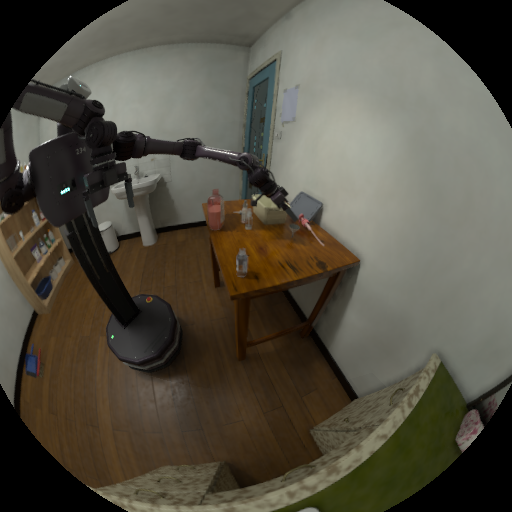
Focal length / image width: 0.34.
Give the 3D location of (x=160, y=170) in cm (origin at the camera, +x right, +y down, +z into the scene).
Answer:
(-115.2, -103.1, 167.9)

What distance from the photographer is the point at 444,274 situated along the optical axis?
0.320 meters

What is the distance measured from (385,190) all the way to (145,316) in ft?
4.613

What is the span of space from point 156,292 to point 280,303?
43.55 inches

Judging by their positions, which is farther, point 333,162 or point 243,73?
point 243,73

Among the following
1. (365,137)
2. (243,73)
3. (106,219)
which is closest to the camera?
(365,137)

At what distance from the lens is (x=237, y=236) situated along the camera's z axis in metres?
0.758

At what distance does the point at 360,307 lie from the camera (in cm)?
71.8

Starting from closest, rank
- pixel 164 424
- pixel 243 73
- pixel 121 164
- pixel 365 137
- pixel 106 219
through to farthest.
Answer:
pixel 121 164, pixel 365 137, pixel 164 424, pixel 243 73, pixel 106 219

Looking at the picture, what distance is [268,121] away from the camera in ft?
3.866

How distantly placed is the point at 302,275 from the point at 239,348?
21.87 inches

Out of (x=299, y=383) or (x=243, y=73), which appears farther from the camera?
(x=243, y=73)

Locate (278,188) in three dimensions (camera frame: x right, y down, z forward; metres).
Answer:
(0.087, -0.260, 0.625)

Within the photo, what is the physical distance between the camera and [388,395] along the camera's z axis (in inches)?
15.17

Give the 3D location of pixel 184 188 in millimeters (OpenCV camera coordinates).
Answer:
(-910, -859, 1949)

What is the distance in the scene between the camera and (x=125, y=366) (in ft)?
2.542

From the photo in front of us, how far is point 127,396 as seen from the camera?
24.09 inches

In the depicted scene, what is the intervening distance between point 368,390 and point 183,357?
1.176m

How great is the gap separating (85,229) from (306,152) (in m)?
1.224

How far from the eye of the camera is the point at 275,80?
87.5cm

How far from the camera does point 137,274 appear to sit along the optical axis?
149.2 centimetres

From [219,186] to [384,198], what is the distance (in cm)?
199.8

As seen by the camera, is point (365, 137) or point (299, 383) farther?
point (299, 383)
